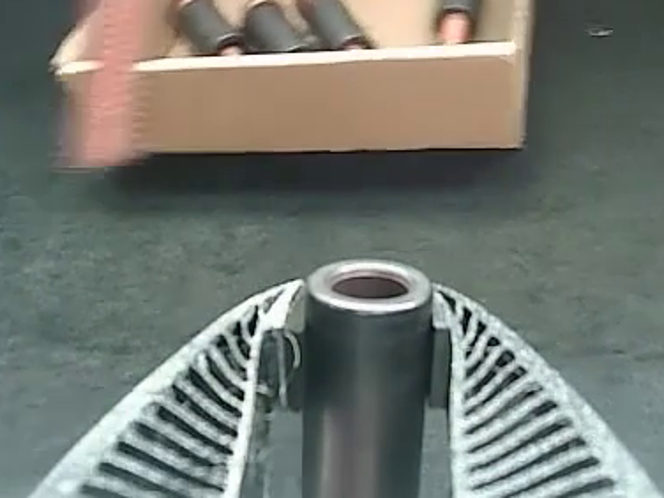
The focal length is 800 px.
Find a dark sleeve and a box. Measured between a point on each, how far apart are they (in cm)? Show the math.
Dark sleeve: at (366, 389), depth ≈ 11.5 cm
Box: at (336, 96), depth ≈ 26.2 cm
Difference across the image ≈ 6.0 cm
Depth difference = 26.2 − 11.5 = 14.7 cm
Distance = √(difference across the image² + depth difference²) = √(6.0² + 14.7²) = 15.9 cm
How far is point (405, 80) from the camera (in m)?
0.252
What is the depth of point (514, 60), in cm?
24.5
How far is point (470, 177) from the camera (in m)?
0.277
